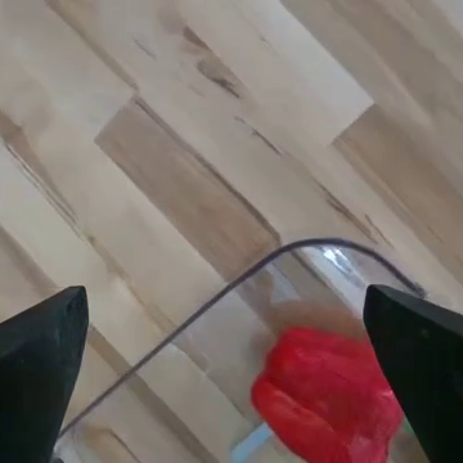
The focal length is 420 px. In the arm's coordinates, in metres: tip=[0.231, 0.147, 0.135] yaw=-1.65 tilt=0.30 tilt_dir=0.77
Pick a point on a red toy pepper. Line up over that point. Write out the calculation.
Red toy pepper: pixel (323, 399)
Going straight down, the gripper lands at: (269, 226)
Offset right in the image ≈ 0.032 m
Offset up in the image ≈ -0.080 m
Image right, in the arm's axes = (cos(yaw), sin(yaw)) = (cos(-1.65), sin(-1.65)) = (-0.079, -0.997)
Image up, in the arm's axes = (-sin(yaw), cos(yaw)) = (0.997, -0.079)
Move = offset right × image right + offset up × image up = 0.032 × (-0.079, -0.997) + (-0.080) × (0.997, -0.079) = (-0.082, -0.026) m
Target = tip + move = (0.231, 0.147) + (-0.082, -0.026) = (0.149, 0.121) m
Length of the move = √((-0.082)² + (-0.026)²) = 0.086 m
Lined up before the move (within 0.02 m)? 0.086 ≥ 0.02, so no
